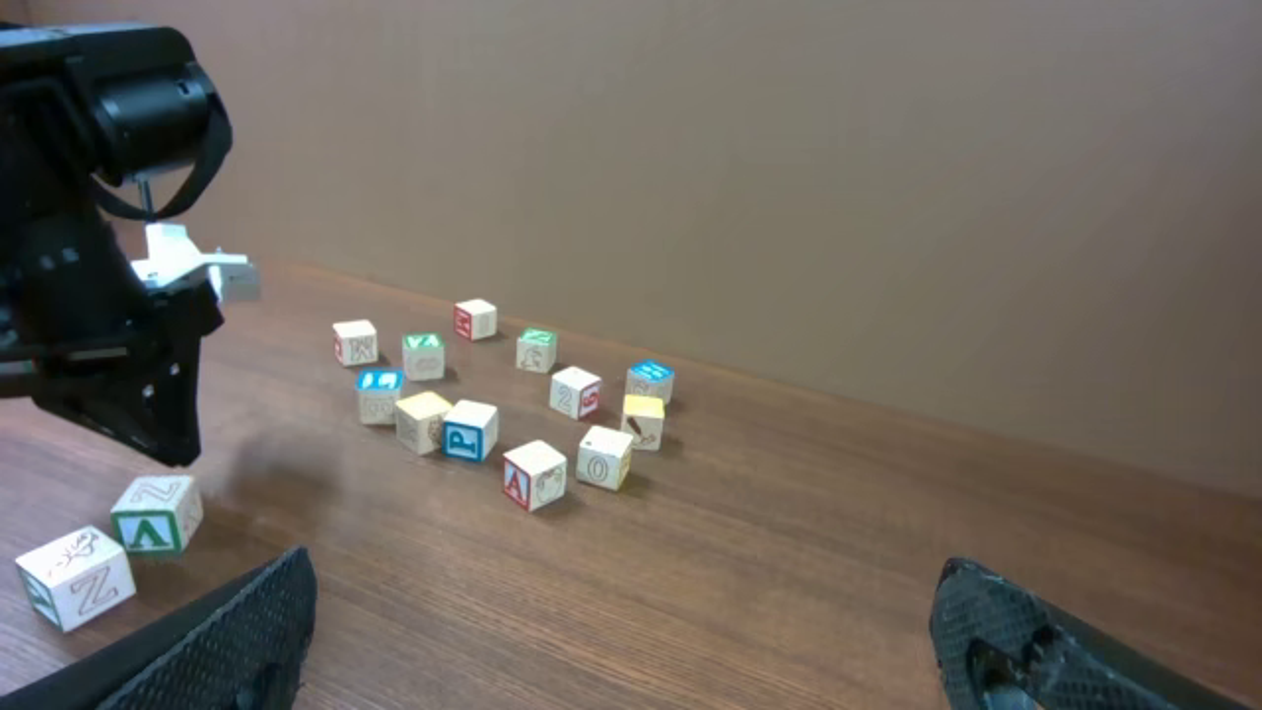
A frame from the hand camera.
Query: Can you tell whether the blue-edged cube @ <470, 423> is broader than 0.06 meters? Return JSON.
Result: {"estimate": false}
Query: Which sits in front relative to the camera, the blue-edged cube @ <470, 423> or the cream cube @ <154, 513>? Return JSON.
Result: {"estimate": "cream cube"}
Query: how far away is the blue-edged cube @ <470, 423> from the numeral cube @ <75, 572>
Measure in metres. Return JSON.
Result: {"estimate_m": 0.213}
